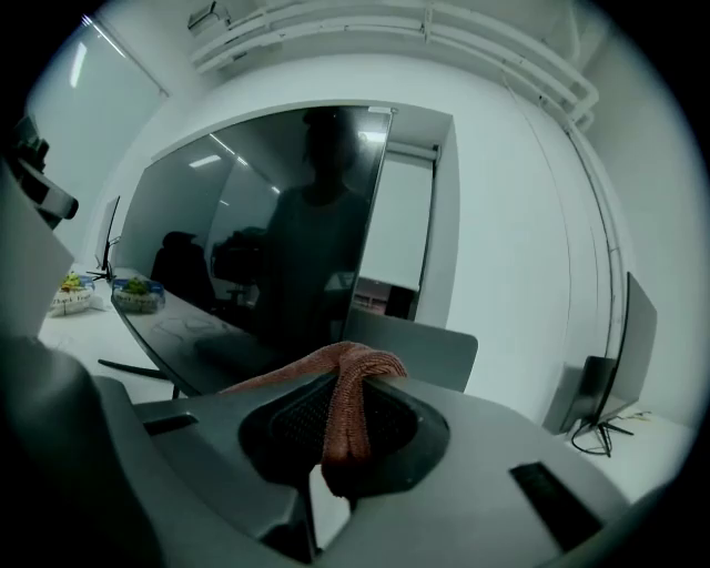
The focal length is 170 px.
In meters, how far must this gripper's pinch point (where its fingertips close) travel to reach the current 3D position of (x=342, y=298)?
0.045

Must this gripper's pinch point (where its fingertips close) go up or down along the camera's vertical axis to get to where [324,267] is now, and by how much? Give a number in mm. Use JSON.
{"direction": "up", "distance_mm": 66}

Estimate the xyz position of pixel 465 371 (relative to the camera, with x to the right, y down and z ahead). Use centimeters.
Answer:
(19.4, 14.3, 23.5)

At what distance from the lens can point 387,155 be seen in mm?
626

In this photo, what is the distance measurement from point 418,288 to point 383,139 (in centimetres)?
49.4

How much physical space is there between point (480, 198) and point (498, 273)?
21.2 centimetres

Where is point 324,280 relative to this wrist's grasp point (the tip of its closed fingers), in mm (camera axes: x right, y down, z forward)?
(-12, -58, 10)

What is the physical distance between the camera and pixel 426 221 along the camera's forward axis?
57.6cm

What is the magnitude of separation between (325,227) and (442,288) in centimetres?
37.3

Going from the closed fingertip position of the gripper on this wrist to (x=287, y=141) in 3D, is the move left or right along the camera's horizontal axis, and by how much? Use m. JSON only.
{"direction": "left", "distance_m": 0.055}

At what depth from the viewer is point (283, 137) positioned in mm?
128

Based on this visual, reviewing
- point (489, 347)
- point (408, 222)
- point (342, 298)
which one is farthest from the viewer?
point (408, 222)

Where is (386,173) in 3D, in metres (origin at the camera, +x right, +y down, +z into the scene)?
(0.148, -0.473, 0.615)

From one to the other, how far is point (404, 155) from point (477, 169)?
1.199 feet

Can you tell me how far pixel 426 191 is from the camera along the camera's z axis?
1.940 ft

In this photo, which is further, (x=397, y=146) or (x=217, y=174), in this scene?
(x=397, y=146)

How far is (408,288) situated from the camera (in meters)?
0.610

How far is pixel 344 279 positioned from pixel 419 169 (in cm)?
76.4

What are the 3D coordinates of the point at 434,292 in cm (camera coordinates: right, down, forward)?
(23.1, 1.5, 43.9)

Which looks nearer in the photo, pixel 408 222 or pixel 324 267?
pixel 324 267

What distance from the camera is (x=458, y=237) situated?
0.352 m

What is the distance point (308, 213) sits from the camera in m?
0.120

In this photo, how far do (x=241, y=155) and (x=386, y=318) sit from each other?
285 mm

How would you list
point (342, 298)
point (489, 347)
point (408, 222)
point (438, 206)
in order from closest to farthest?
point (342, 298)
point (489, 347)
point (438, 206)
point (408, 222)

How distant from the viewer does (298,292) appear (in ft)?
0.386

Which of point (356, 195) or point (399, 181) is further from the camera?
point (399, 181)

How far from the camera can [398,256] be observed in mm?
568
